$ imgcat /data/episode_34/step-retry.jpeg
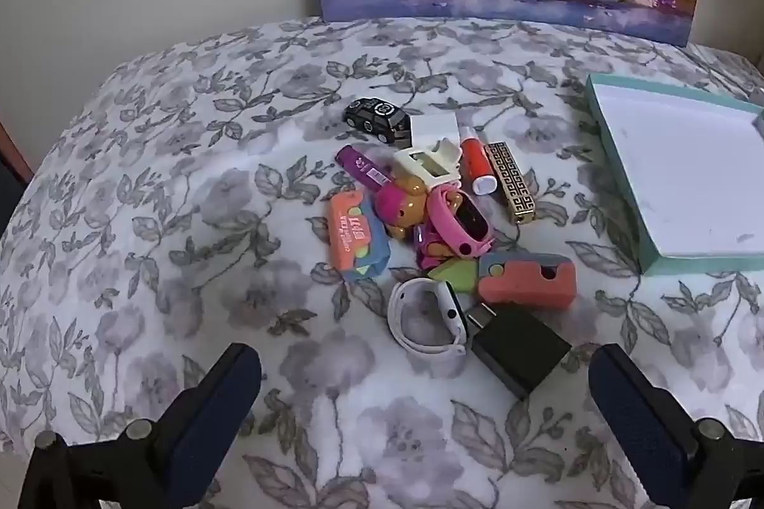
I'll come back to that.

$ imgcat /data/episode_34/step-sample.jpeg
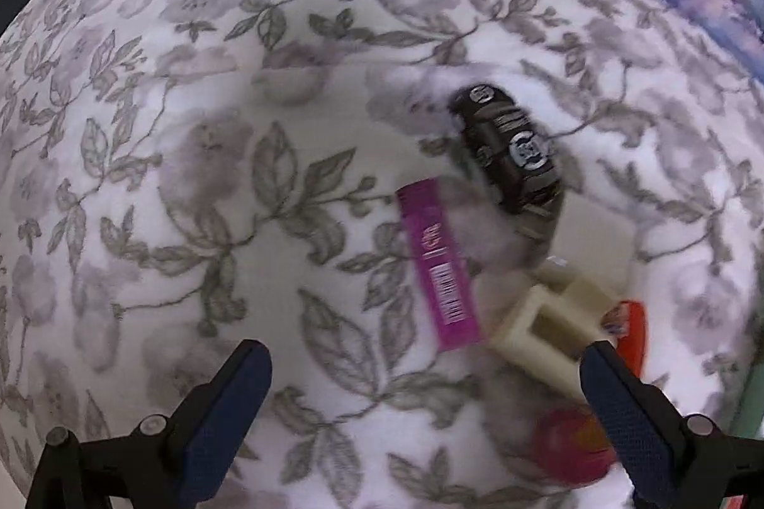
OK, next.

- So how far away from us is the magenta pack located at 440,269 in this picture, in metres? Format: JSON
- {"value_m": 0.175}
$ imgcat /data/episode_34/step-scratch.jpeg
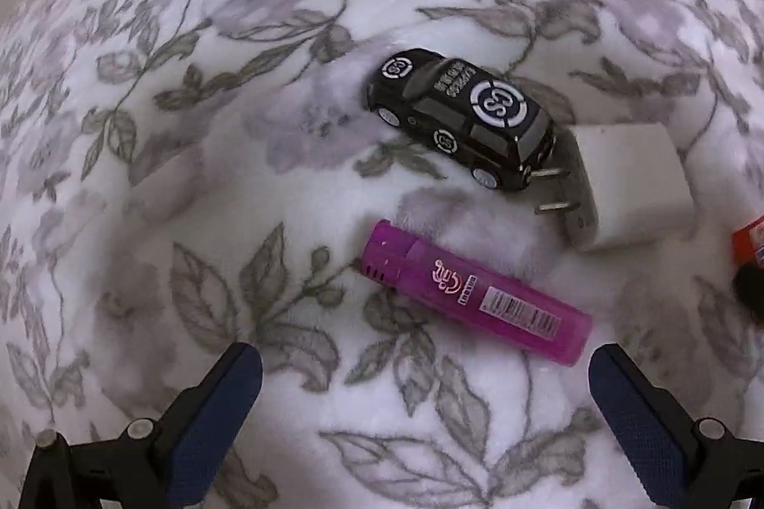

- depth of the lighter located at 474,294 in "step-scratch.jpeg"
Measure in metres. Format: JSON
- {"value_m": 0.121}
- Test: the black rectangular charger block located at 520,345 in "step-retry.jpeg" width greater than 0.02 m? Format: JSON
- {"value": true}
